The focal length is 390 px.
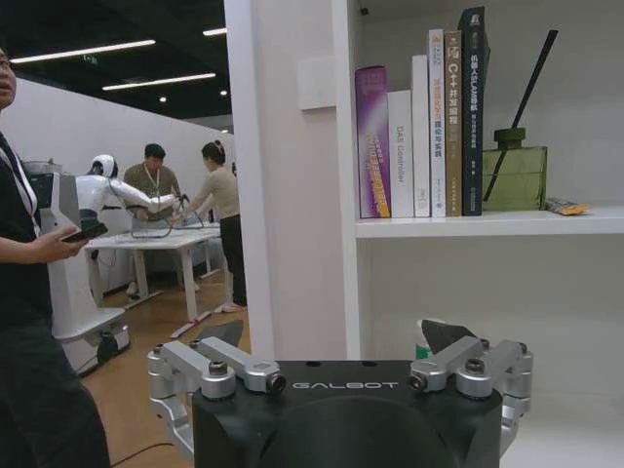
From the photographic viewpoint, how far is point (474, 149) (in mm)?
496

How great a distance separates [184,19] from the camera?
18.075ft

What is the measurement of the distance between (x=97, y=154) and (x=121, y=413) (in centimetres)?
298.2

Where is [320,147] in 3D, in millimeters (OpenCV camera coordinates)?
(13, -173, 736)

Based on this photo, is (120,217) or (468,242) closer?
(468,242)

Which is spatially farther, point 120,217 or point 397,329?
point 120,217

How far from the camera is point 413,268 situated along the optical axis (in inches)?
28.53

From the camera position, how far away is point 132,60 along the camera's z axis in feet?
19.754

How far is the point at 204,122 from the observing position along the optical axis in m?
6.042

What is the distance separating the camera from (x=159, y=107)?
6.158 metres

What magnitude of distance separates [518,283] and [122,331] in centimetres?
269.5

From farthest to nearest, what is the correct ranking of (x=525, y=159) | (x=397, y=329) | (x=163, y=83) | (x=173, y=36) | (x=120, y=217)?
(x=163, y=83) > (x=173, y=36) > (x=120, y=217) > (x=397, y=329) > (x=525, y=159)

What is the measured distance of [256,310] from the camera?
0.808 metres

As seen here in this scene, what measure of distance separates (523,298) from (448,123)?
38.0cm

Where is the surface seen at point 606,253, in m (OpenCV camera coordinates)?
(0.499, 0.028, 0.648)

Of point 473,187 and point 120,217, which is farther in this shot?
point 120,217

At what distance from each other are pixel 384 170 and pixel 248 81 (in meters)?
0.370

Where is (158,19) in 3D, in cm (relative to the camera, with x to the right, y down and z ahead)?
(-218.1, -307.0, 538.2)

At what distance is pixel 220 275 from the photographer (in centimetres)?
479.9

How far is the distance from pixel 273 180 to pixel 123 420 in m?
1.787

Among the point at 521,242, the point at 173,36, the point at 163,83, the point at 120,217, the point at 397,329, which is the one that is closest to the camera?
the point at 521,242

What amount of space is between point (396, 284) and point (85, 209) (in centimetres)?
246.3

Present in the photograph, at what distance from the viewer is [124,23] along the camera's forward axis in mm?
5644
